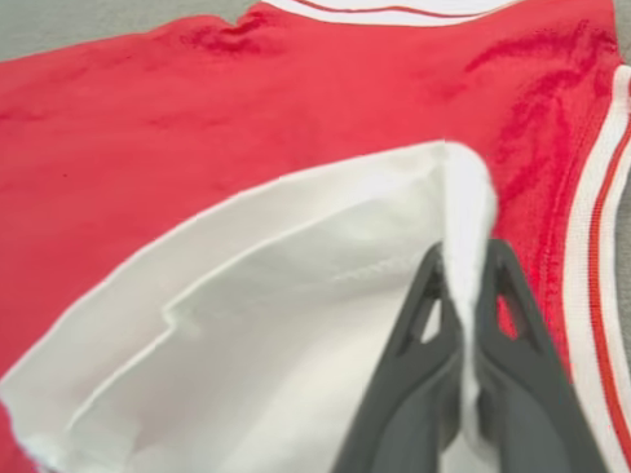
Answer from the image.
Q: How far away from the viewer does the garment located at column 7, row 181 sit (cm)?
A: 31.7
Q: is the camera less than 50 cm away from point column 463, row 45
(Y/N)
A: Y
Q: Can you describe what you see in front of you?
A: A red piece of clothing with white and red striped trim is spread over a grey surface. In front of it, my dark grey gripper fingers are at a piece of white fabric, which is blurry and close to the camera.
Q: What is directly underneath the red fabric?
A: A grey surface
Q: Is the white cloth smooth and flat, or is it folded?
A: Folded
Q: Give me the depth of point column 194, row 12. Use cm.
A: 36.9
